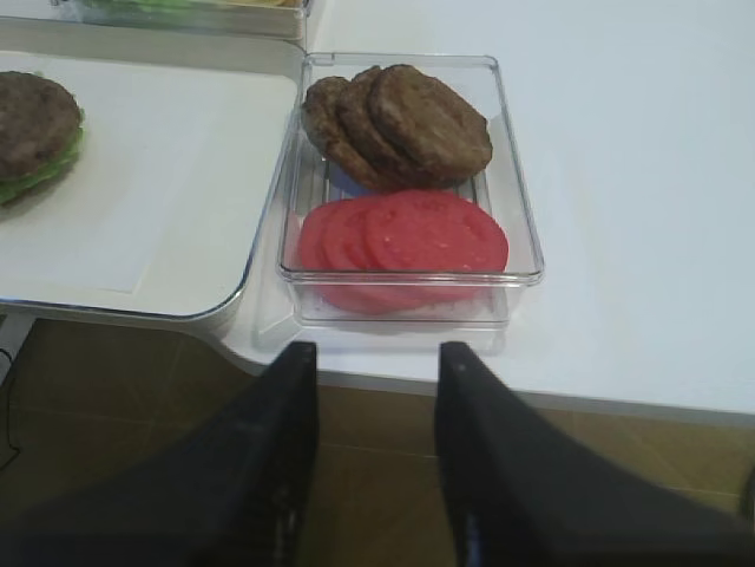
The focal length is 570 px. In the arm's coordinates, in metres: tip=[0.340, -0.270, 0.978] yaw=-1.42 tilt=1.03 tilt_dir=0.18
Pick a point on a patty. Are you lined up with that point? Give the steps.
Patty: at (40, 115)
Where the gripper would land if lowered straight down: (393, 549)
Gap right in the picture: about -0.212 m
Gap up in the picture: about 0.236 m
Picture right, in the arm's axes = (cos(yaw), sin(yaw)) = (cos(-1.42), sin(-1.42)) = (0.150, -0.989)
Picture up, in the arm's axes = (-sin(yaw), cos(yaw)) = (0.989, 0.150)
Move = gap right * picture right + gap up * picture up = -0.212 * (0.150, -0.989) + 0.236 * (0.989, 0.150) = (0.202, 0.245) m
Goal = tip + move = (0.340, -0.270) + (0.202, 0.245) = (0.542, -0.025) m
Distance to move = sqrt(0.202^2 + 0.245^2) = 0.318 m
Lined up (within 0.02 m)? 0.318 >= 0.02, so no
